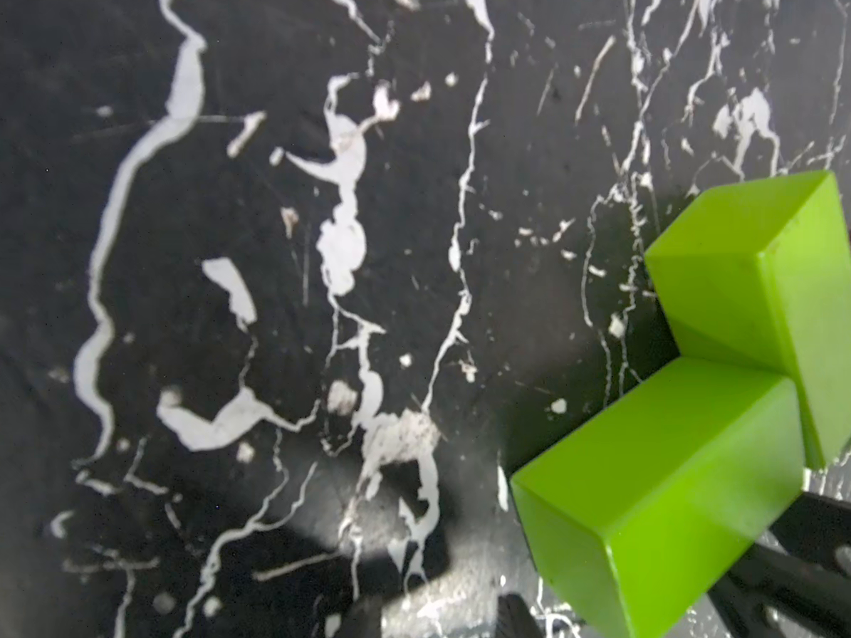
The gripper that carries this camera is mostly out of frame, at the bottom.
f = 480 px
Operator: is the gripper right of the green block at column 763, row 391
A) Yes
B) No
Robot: B
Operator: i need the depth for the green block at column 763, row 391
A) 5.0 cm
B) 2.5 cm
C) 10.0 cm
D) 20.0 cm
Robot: C
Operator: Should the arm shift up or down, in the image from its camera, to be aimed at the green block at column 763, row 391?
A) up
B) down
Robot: A
